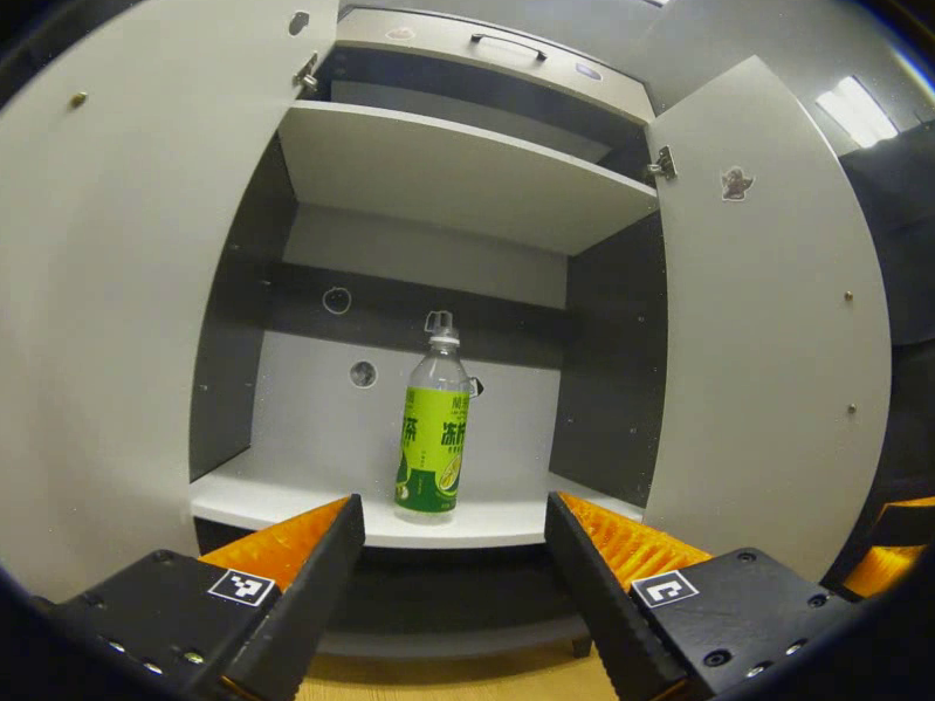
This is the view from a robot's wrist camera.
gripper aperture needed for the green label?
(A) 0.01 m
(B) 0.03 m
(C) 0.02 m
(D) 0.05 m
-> D
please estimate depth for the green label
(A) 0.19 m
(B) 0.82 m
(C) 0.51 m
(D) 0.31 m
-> D
